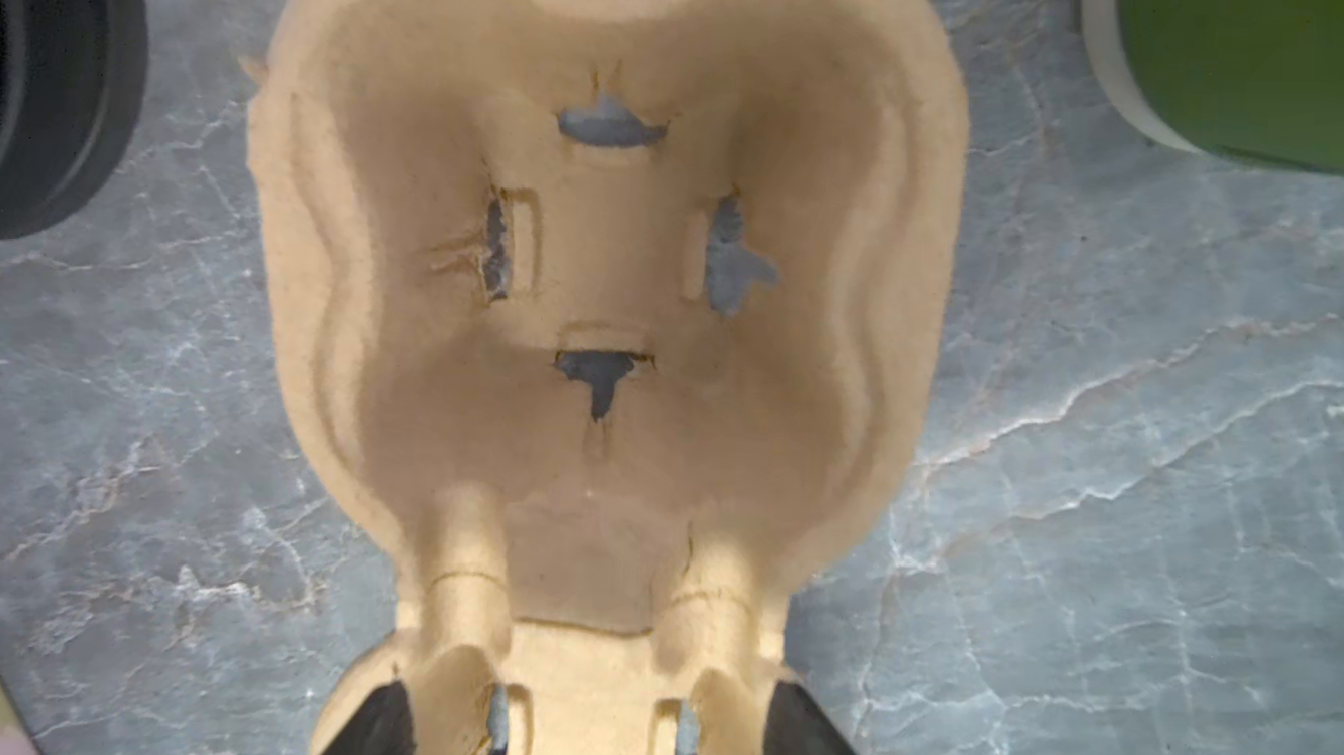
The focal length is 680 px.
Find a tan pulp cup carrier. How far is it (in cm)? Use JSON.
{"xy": [639, 601], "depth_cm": 11.4}
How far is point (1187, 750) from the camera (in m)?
0.161
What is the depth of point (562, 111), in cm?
13.7
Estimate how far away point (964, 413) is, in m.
0.149
